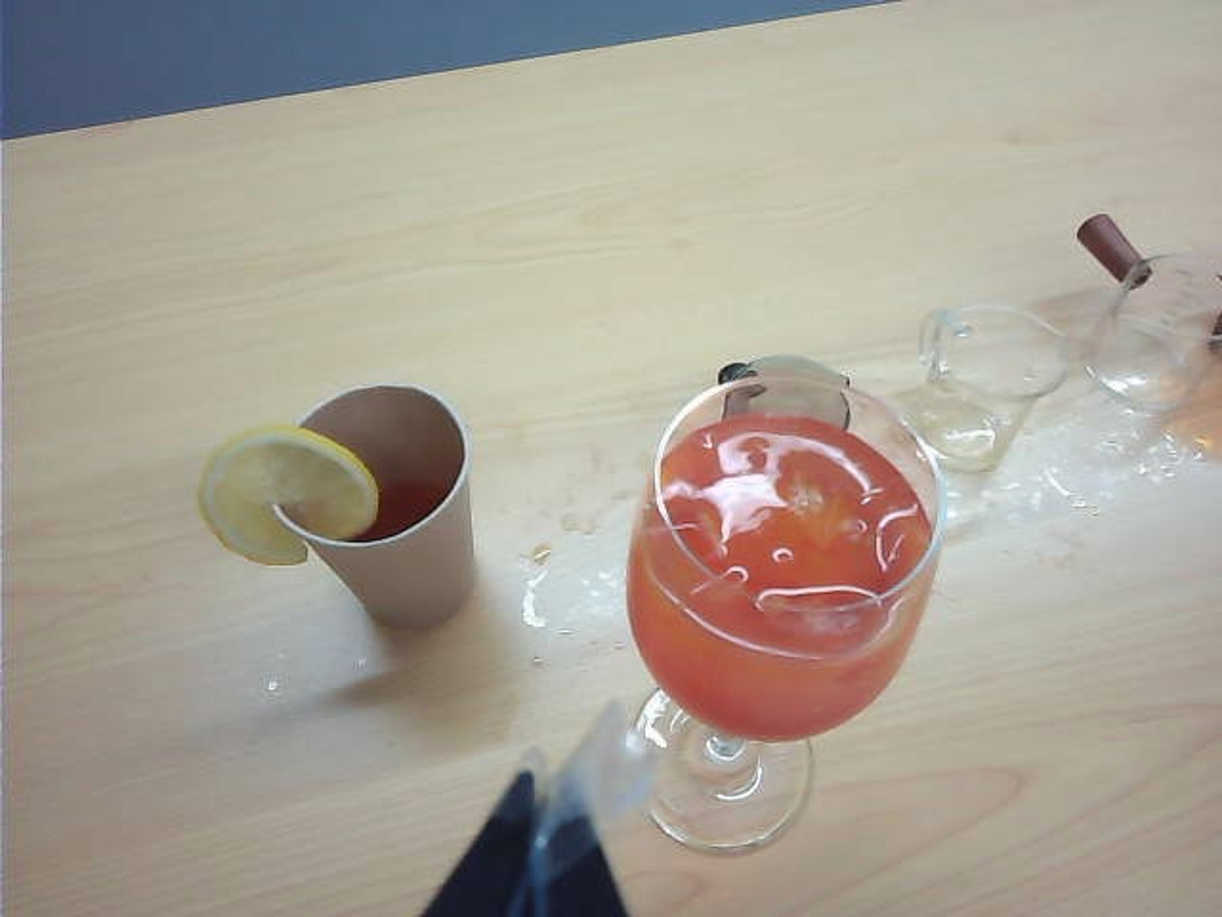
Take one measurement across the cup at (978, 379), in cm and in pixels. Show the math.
Physical size ≈ 7.4 cm
Opposite edges: (920, 333), (1026, 417)
Apparent size = sqrt((1026 - 920)^2 + (417 - 333)^2) = 135 px
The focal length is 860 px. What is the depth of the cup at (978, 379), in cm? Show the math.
Depth = focal length * physical size / apparent size = 860 * 7.4 / 135 = 47.1 cm
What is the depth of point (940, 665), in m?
0.379
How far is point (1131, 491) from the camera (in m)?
0.431
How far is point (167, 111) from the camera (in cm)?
62.1
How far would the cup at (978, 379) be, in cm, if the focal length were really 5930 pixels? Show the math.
Depth = focal length * physical size / apparent size = 5930 * 7.4 / 135 = 325.1 cm
